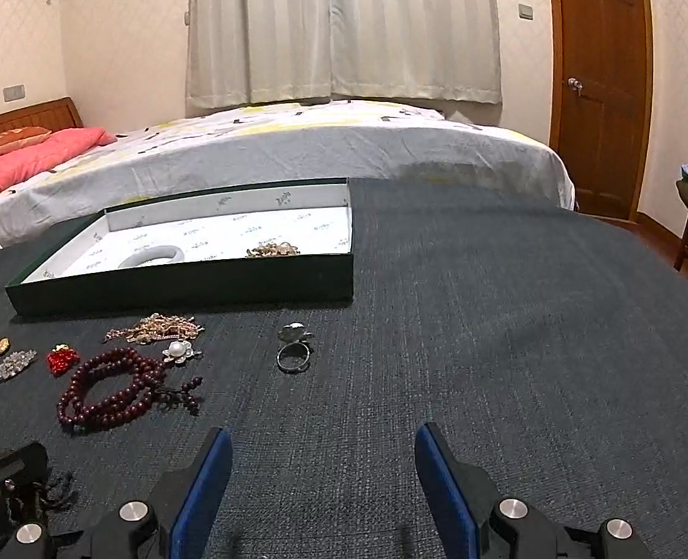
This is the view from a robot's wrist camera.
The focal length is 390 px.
The table @ (506, 358) or the bed @ (256, 139), farther from camera?
Answer: bed
From the camera's viewpoint, is the surface at (376, 465) closer in than the surface at (269, 287)? Reply YES or NO.
Answer: YES
Of the surface at (471, 261) and the green box @ (194, 292), which lies nearer to the camera?
Answer: green box @ (194, 292)
Is the surface at (382, 264) farther from the camera than the surface at (217, 367), or is it the other way around?
Answer: surface at (382, 264)
Say which is more distant from the camera: the surface at (53, 286) or the surface at (438, 84).
Answer: surface at (438, 84)
The table @ (506, 358) from the green box @ (194, 292), distance? (in centimeters)
Answer: 21.6
Distance of the bed @ (256, 139) relative to the surface at (269, 287)? (in centimeters)
Answer: 48.4
